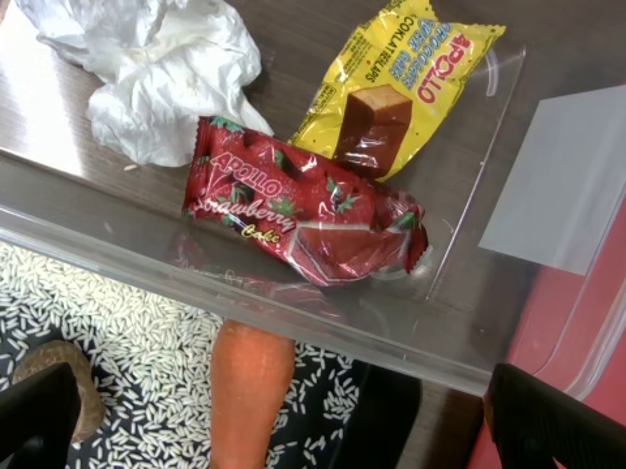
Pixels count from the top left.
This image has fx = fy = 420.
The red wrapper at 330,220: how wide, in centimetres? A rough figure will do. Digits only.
5
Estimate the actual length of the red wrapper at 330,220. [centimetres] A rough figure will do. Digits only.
11
